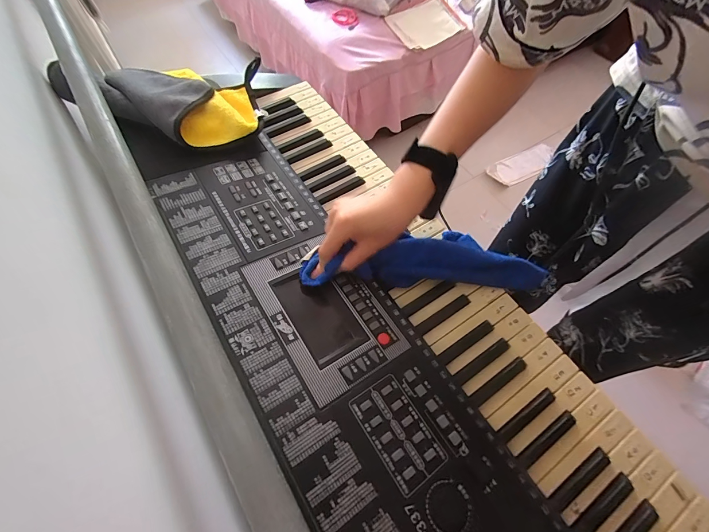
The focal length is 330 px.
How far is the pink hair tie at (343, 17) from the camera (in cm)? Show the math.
Opposite edges: (331, 17), (358, 17)
Actual size ~ 10.5 cm
Size in the image = 358 - 331 = 27 px
Distance = focal length * actual size / size in the image = 330 * 10.5 / 27 = 128.3 cm
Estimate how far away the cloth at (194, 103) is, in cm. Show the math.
Opposite edges: (103, 79), (259, 68)
Actual size ~ 22.4 cm
Size in the image = sqrt((259 - 103)**2 + (79 - 68)**2) = 156 px
Distance = focal length * actual size / size in the image = 330 * 22.4 / 156 = 47.4 cm
